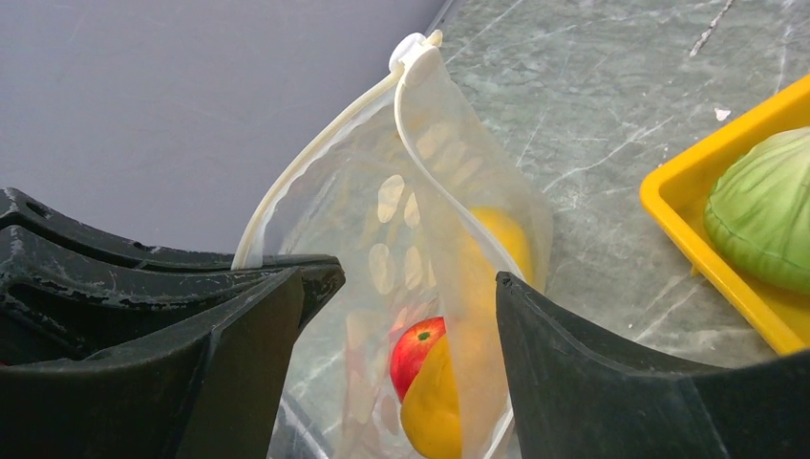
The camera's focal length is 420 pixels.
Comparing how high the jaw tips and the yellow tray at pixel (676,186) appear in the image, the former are lower.
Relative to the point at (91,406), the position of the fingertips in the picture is higher.
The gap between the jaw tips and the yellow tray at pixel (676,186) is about 24.0 cm.
